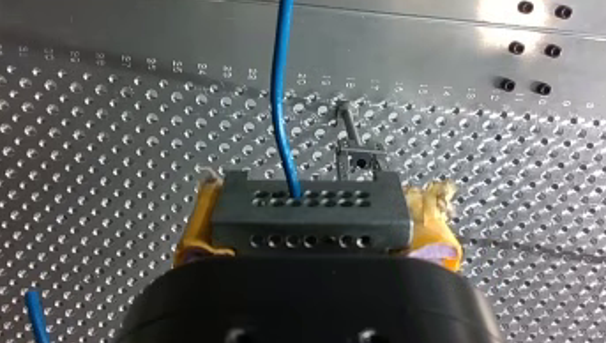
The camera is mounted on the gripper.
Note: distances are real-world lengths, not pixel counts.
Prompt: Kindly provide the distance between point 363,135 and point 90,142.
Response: ~24 cm.

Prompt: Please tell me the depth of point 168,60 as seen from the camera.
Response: ~45 cm.

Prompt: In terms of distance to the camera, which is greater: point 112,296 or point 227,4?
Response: Point 112,296.

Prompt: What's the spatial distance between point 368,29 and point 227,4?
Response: ~12 cm.

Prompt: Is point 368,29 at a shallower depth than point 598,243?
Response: Yep.

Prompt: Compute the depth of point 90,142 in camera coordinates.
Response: ~48 cm.

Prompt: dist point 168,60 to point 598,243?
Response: ~43 cm.

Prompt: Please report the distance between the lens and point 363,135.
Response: ~47 cm.

